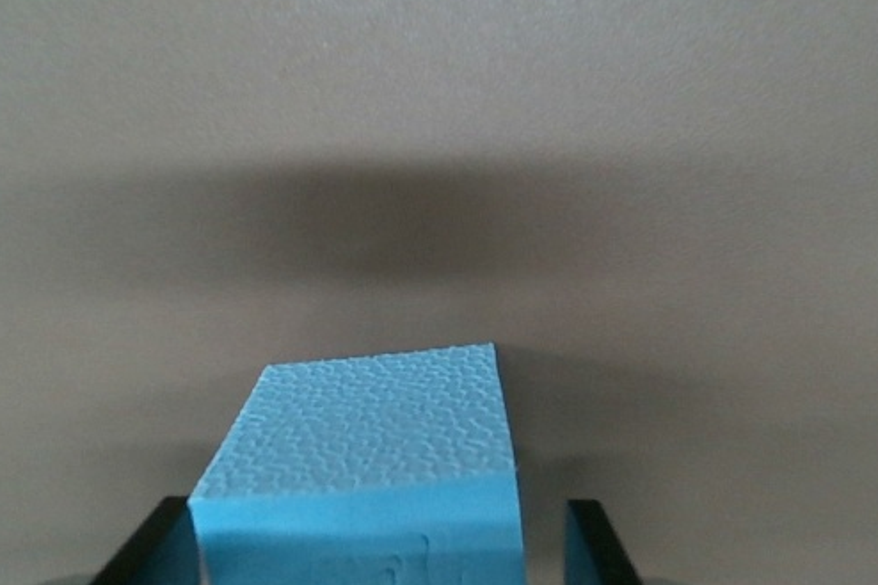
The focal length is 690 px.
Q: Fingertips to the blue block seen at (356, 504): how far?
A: Distance is 4.3 cm.
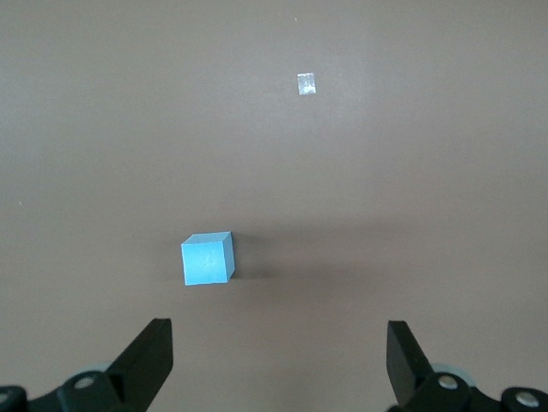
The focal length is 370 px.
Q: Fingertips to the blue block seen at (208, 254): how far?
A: Distance is 38.6 cm.
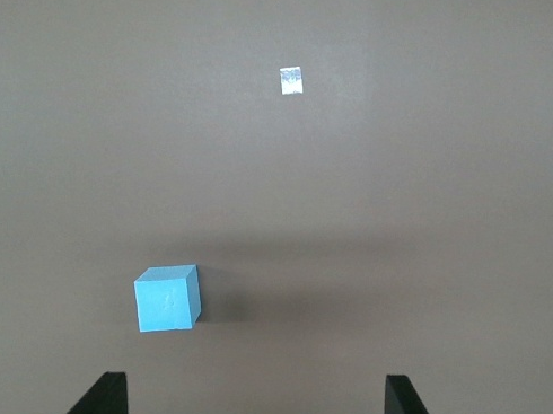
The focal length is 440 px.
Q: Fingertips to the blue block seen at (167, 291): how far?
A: Distance is 36.9 cm.
